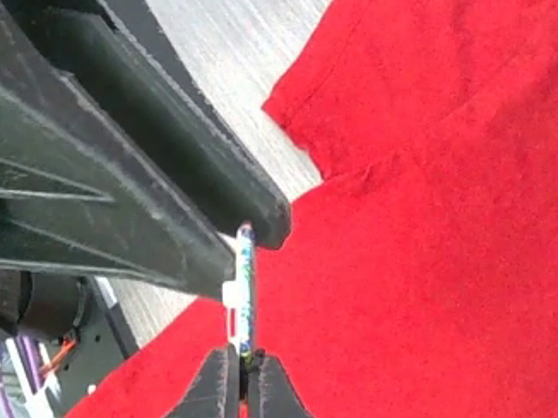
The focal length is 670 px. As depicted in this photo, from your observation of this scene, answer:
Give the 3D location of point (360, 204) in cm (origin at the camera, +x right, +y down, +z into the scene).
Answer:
(5.4, -0.2, 45.2)

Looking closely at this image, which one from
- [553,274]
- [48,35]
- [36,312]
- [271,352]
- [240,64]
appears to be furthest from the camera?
[240,64]

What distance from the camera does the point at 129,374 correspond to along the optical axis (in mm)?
507

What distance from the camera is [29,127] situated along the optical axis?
15.8 centimetres

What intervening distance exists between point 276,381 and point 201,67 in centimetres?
48.1

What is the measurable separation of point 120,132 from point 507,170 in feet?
1.01

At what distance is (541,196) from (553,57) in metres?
0.09

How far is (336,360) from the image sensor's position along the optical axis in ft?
1.40

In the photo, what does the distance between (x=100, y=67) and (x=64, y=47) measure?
1.1 cm

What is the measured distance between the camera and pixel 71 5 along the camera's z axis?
6.71 inches

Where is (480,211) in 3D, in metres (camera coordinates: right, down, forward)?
(0.122, 0.002, 0.412)

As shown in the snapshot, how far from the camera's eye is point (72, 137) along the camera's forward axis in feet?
0.49

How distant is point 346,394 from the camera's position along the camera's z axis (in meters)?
0.42

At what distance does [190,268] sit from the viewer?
162 millimetres

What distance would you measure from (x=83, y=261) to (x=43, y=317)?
0.37 meters

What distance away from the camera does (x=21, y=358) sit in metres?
0.58

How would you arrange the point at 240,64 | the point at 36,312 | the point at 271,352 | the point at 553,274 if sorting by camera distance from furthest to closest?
the point at 240,64 → the point at 36,312 → the point at 271,352 → the point at 553,274

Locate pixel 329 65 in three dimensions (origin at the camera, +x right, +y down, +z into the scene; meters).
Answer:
(0.036, -0.102, 0.501)

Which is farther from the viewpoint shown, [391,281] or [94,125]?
[391,281]

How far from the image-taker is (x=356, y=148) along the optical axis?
1.529 feet

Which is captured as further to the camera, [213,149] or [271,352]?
[271,352]

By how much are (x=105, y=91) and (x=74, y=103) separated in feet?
0.08

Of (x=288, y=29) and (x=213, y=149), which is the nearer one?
(x=213, y=149)
